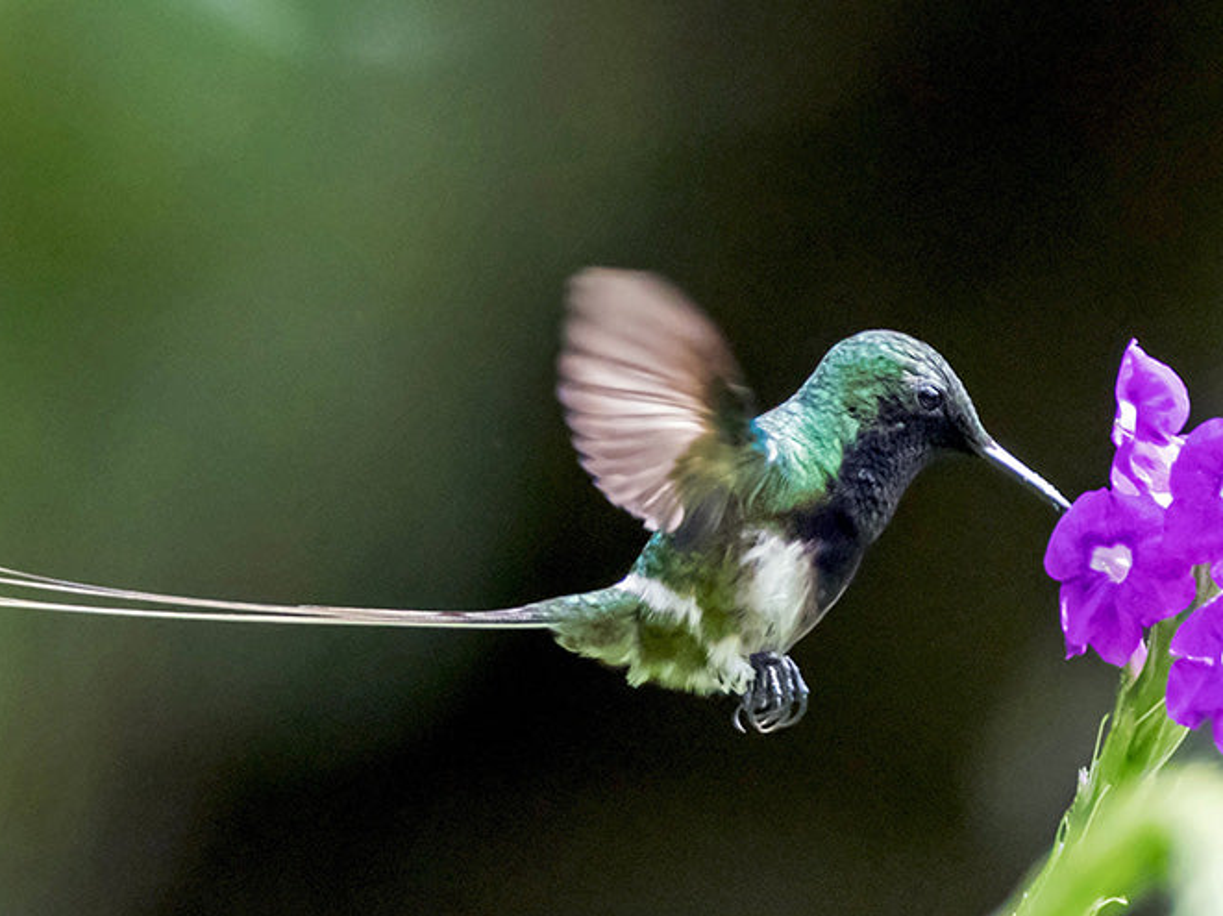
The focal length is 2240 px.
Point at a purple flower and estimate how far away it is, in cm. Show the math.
Position in the image: (1114, 574)
Edges: (1111, 491), (1118, 665)
Apparent size = √((1118 − 1111)² + (665 − 491)²) = 174 px
Physical size ≈ 1.7 cm
Depth = focal length × physical size / apparent size = 2240 × 1.7 / 174 = 21.9 cm
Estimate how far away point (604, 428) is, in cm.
26.9
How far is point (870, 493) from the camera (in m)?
0.285
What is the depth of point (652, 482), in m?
0.279
